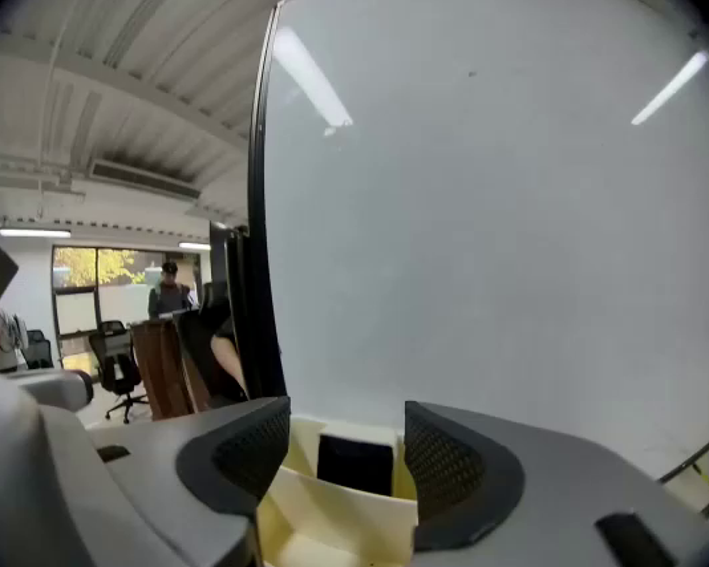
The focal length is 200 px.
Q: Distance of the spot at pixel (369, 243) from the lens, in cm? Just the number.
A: 13.4
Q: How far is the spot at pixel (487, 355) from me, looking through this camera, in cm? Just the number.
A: 10.8
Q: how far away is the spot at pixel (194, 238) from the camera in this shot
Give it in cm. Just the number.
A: 346.7
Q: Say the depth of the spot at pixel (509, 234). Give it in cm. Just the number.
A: 10.5
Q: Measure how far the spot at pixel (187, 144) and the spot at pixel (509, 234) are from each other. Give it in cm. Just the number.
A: 305.2
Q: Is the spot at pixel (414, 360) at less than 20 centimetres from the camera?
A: yes
